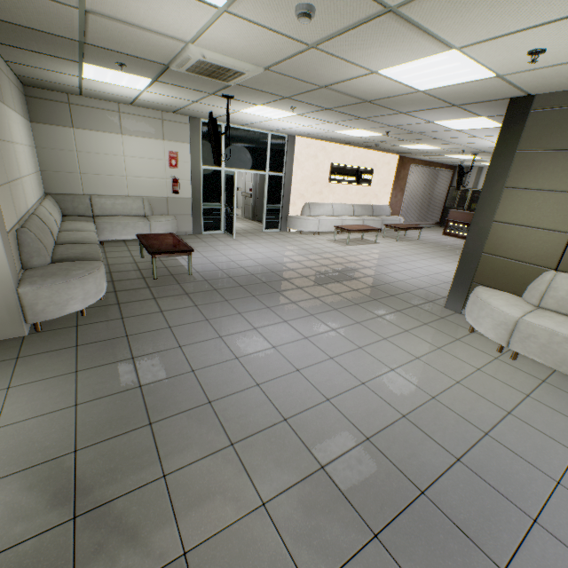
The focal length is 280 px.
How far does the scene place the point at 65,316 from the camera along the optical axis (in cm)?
378

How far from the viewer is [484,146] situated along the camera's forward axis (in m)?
8.39

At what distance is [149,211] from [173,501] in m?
7.62

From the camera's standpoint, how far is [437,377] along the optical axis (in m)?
3.24

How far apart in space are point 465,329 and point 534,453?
2.28m

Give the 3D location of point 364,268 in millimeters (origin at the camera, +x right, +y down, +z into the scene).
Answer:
(2012, -389, 7113)

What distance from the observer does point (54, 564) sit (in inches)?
58.3

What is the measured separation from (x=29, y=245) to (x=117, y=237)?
147 inches

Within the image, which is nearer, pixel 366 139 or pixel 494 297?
pixel 494 297

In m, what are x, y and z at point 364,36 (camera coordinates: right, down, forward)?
(0.77, -2.36, 2.71)

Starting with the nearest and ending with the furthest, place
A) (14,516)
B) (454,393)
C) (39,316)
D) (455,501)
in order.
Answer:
(14,516), (455,501), (454,393), (39,316)

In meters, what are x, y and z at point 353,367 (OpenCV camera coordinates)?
(0.80, 0.97, 3.27)

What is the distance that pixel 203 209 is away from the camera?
29.5 ft

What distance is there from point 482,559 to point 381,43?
13.7 feet

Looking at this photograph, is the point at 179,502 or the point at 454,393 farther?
the point at 454,393

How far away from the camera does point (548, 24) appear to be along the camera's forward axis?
2.26 m

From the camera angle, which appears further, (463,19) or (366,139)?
(366,139)

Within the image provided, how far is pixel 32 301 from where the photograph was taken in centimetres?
323

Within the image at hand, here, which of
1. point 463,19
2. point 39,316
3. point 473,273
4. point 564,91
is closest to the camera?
point 463,19

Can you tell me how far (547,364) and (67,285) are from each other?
5.87m

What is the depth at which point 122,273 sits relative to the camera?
17.6 feet

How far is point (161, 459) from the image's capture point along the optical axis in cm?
206

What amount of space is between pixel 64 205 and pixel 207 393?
6.81 meters
